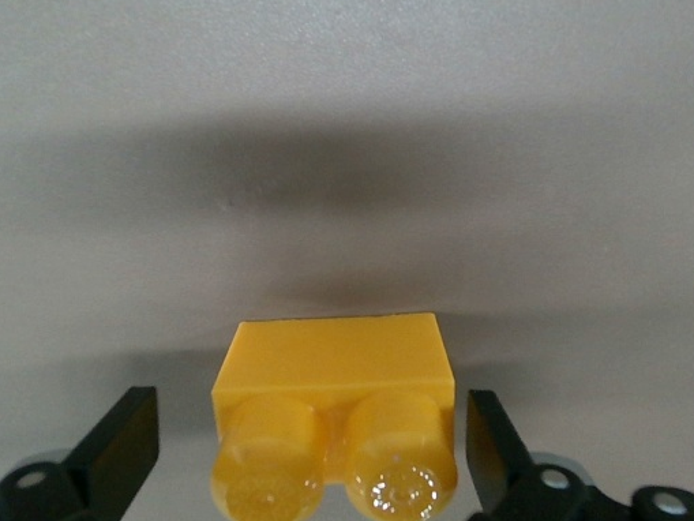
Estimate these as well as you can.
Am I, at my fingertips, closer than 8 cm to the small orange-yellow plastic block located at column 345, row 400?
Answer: yes
